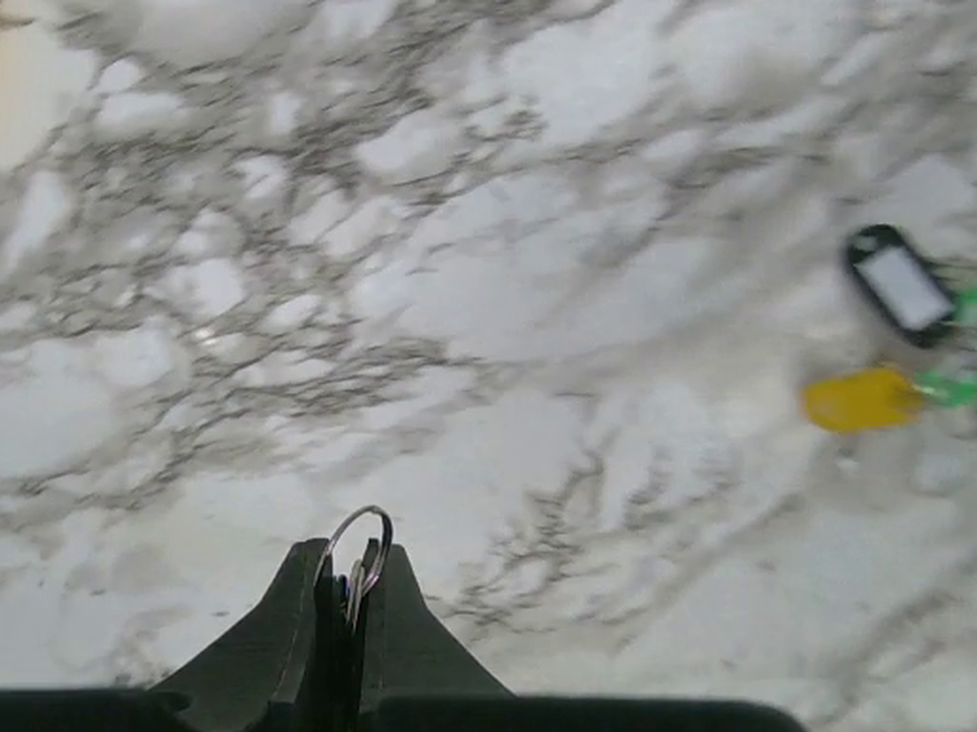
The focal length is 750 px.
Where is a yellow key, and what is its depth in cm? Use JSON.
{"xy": [879, 398], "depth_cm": 26.5}
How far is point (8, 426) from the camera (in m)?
0.309
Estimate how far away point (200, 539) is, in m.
0.319
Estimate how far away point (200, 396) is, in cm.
30.2
